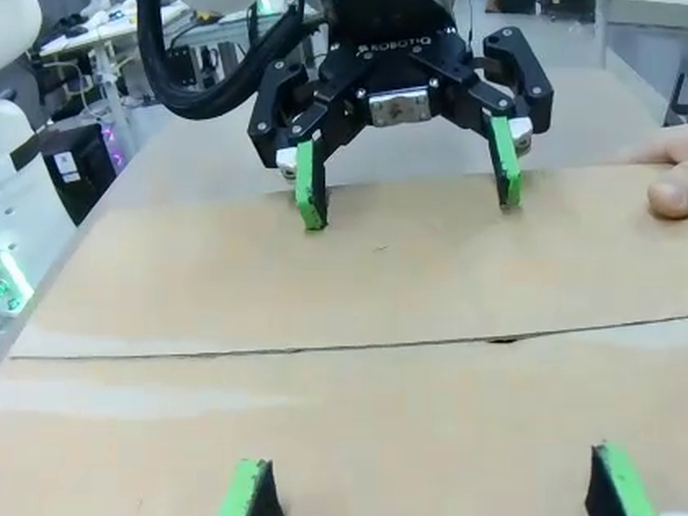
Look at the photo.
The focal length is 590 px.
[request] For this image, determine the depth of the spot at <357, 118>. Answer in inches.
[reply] Approximately 12.7 in.
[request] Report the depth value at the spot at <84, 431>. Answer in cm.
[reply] Somewhere near 19.3 cm.
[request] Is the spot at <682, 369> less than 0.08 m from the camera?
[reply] No.
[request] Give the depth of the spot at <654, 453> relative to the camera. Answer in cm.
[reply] Depth: 13.6 cm.
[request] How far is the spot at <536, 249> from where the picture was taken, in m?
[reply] 0.239 m or so.
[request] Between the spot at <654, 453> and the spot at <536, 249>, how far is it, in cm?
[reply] Best guess: 11.7 cm.
